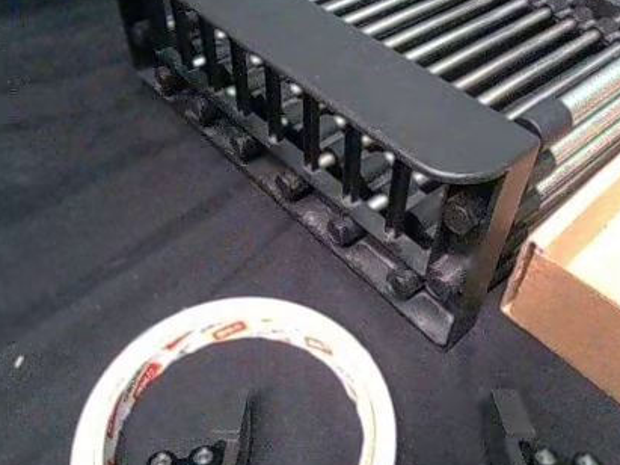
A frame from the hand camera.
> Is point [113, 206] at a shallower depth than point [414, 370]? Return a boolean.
false
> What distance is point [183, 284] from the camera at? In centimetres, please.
22.3
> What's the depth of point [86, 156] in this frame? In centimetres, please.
27.3
